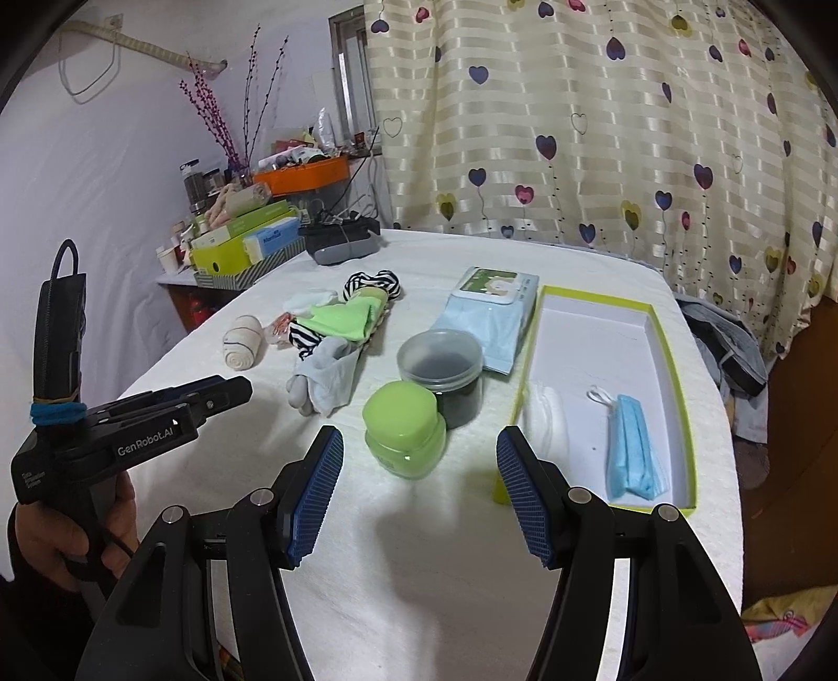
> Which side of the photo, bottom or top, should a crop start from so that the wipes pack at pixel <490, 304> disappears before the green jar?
Top
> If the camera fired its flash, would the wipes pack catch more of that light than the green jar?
No
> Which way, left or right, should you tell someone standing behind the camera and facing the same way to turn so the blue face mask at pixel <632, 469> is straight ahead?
Right
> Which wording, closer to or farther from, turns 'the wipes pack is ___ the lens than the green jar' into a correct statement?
Farther from
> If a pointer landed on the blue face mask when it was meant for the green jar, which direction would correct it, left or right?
Left
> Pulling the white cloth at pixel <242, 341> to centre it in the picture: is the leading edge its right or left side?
Right
